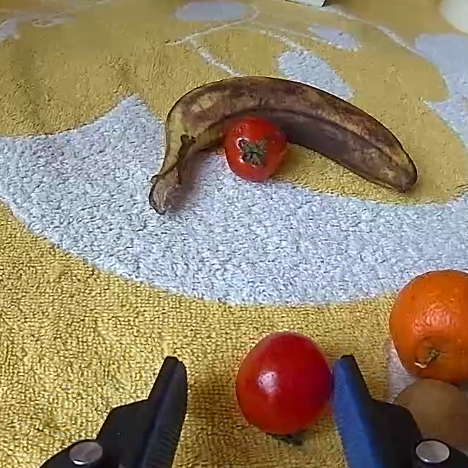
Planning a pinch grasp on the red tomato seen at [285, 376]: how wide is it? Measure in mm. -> About 28 mm.
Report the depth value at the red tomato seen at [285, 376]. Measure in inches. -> About 4.5 in.
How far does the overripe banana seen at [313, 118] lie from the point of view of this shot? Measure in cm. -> About 20.1 cm.
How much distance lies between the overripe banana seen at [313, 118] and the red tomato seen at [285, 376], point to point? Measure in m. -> About 0.131 m.
